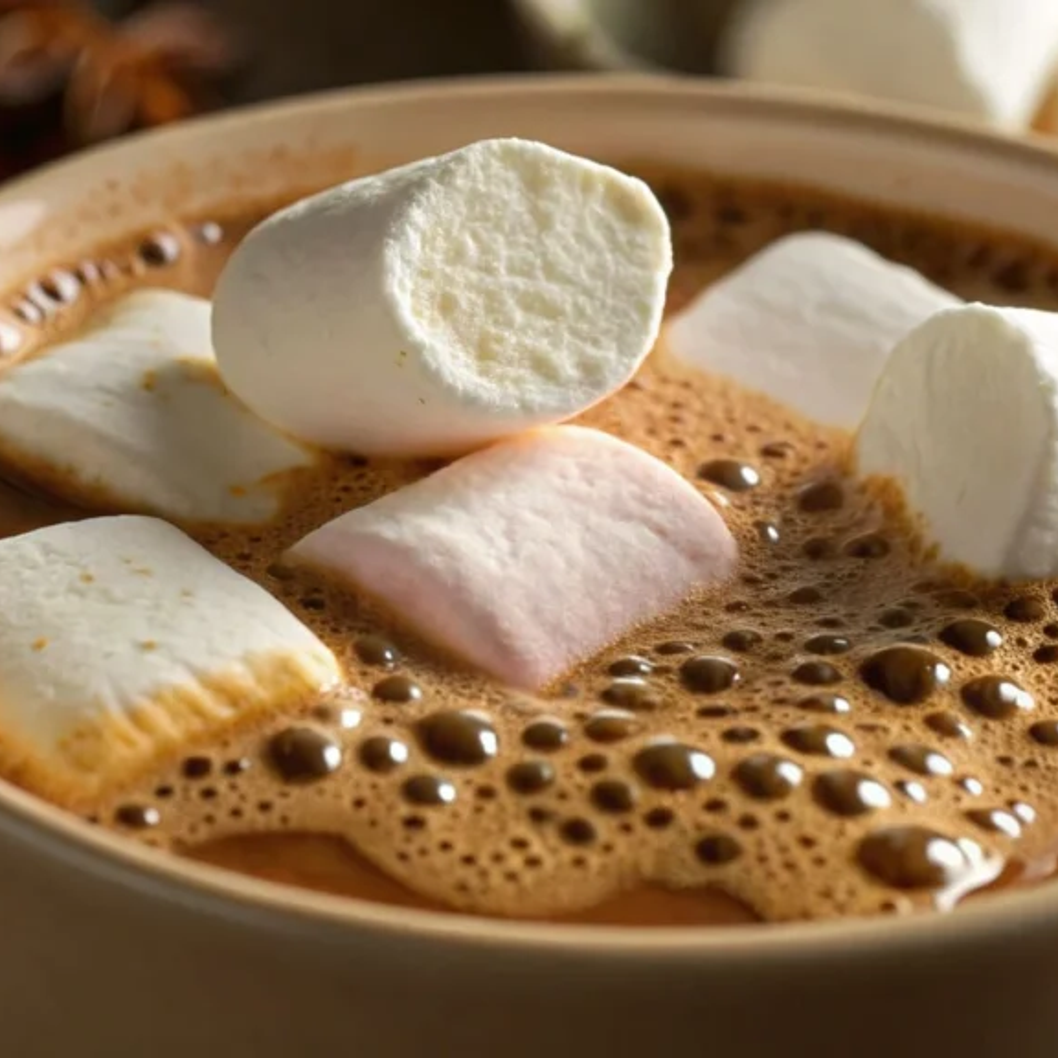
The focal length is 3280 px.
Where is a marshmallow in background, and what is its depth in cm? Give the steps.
Position in the image: (443, 302)
Opposite edges: (219, 355), (669, 248)
Apparent span = √((669 − 219)² + (355 − 248)²) = 463 px
Physical span ≈ 2.6 cm
Depth = focal length × physical span ÷ apparent span = 3280 × 2.6 ÷ 463 = 18.4 cm
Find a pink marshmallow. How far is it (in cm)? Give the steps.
Position in the image: (531, 550)
Opposite edges: (292, 553), (730, 531)
Apparent span = √((730 − 292)² + (553 − 531)²) = 439 px
Physical span ≈ 2.4 cm
Depth = focal length × physical span ÷ apparent span = 3280 × 2.4 ÷ 439 = 17.9 cm
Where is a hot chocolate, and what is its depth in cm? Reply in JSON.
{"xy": [731, 682], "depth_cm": 17.5}
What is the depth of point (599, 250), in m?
0.19
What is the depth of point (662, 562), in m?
0.18
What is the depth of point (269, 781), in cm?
16.7
